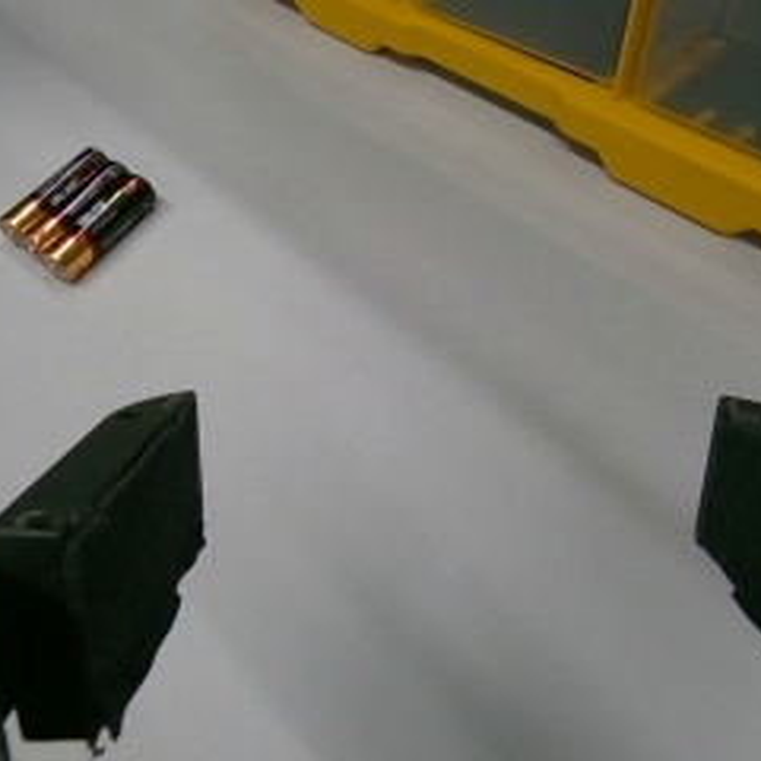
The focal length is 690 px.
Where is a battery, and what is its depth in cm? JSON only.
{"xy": [125, 204], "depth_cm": 25.9}
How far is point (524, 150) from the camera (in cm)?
28.0
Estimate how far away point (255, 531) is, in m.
0.19
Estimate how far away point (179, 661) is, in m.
0.17
